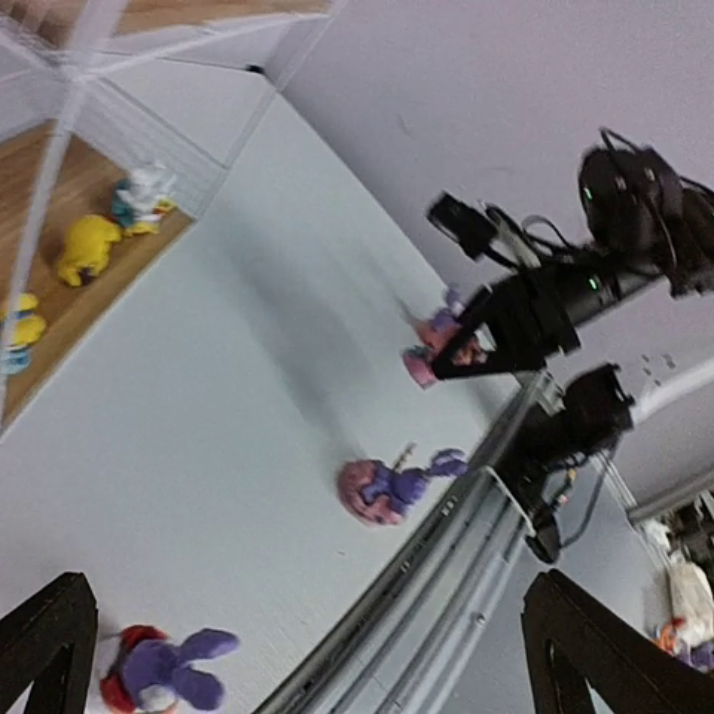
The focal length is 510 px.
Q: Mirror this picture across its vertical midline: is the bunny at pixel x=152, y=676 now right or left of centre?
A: right
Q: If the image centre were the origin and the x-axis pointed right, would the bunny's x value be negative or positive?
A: negative
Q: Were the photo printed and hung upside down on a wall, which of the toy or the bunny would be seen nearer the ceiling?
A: the bunny
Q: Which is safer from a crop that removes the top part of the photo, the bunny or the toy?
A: the bunny
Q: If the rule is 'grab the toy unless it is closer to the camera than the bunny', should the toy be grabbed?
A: yes
